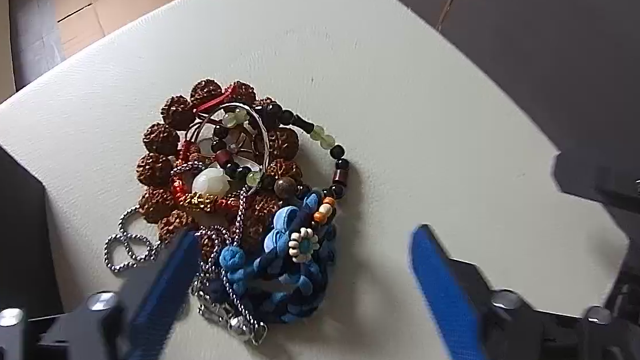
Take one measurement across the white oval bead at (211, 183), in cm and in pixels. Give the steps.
Physical size ≈ 1.7 cm
Edges: (192, 183), (228, 183)
Size in pixels = 228 - 192 = 36 px
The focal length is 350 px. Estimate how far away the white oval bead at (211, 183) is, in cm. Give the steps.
Distance = focal length * physical size / size in pixels = 350 * 1.7 / 36 = 16.5 cm
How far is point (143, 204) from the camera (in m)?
0.156
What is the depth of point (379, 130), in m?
0.202
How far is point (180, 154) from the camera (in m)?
0.171
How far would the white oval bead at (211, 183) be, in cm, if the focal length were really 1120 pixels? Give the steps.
Distance = focal length * physical size / size in pixels = 1120 * 1.7 / 36 = 52.9 cm
